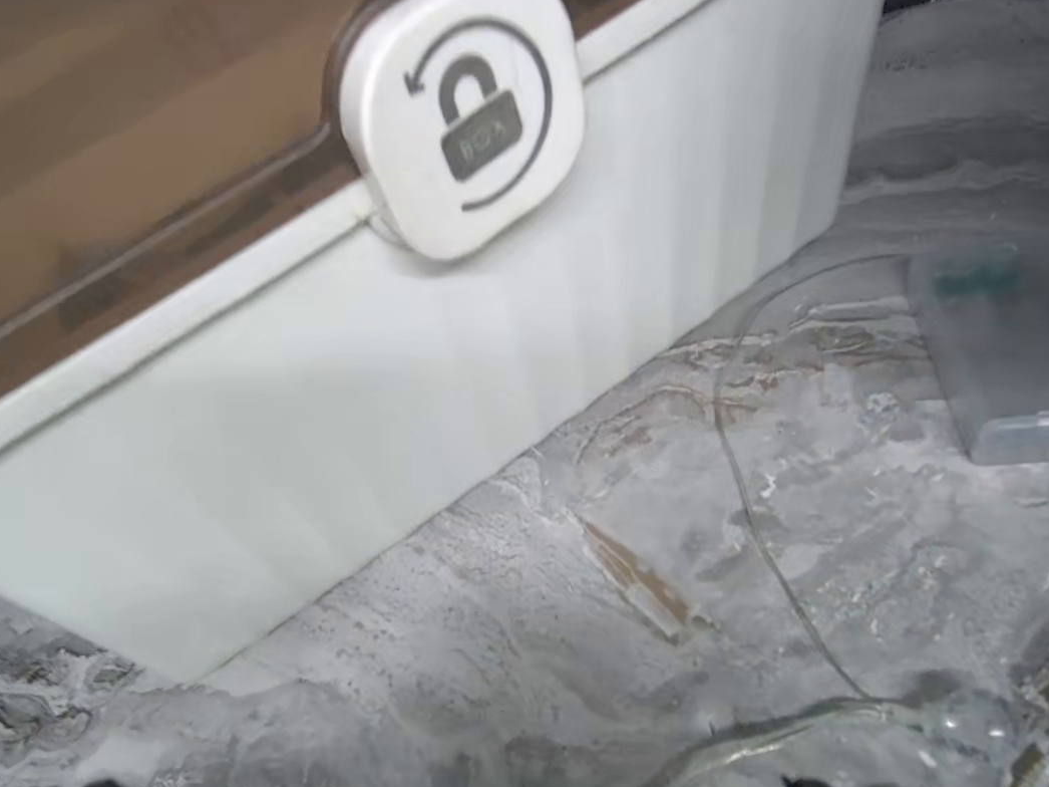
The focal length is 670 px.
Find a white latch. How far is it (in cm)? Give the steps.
Pixel: (457, 74)
Opposite edges: (364, 175), (572, 31)
Size in pixels = √((572 - 364)² + (175 - 31)²) = 253 px
Physical size ≈ 5.1 cm
Depth = focal length · physical size / size in pixels = 670 · 5.1 / 253 = 13.5 cm
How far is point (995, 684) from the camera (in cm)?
17.4
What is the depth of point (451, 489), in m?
0.236
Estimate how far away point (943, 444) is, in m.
0.214
